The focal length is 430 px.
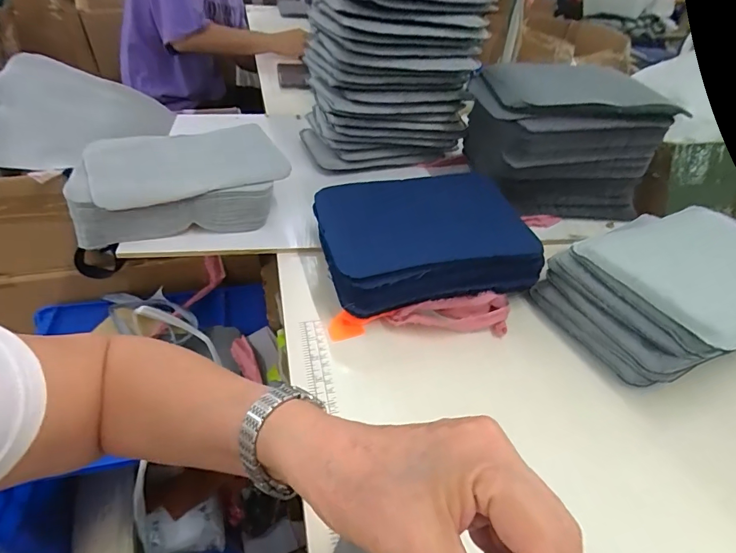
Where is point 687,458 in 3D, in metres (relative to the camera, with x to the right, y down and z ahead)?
(0.277, 0.158, 0.373)

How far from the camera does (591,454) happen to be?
1.251 ft

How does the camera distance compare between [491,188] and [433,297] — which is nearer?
[433,297]

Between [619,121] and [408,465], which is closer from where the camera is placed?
[408,465]

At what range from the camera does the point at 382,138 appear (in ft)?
2.193

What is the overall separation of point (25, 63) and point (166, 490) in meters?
0.871

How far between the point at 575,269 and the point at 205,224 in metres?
0.435

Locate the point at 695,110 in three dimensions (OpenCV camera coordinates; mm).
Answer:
(552, -280, 724)

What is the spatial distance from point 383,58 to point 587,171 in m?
0.320

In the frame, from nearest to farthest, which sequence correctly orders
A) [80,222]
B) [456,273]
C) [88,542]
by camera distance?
[456,273] < [80,222] < [88,542]

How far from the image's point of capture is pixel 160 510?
0.894m

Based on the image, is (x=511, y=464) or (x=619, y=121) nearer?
(x=511, y=464)

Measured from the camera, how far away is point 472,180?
57.7 cm

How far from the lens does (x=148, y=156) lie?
1.777 ft

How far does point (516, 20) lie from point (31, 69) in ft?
2.956

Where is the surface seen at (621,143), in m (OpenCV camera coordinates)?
(0.334, -0.175, 0.565)

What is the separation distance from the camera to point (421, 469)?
0.162m

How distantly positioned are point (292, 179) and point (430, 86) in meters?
0.252

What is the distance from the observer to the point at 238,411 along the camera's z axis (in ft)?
0.734

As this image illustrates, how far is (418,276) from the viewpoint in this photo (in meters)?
0.423

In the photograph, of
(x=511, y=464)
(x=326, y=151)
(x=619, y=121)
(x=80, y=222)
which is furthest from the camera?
(x=326, y=151)

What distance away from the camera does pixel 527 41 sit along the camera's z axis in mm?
1829

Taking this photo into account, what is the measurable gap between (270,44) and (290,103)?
0.244 m
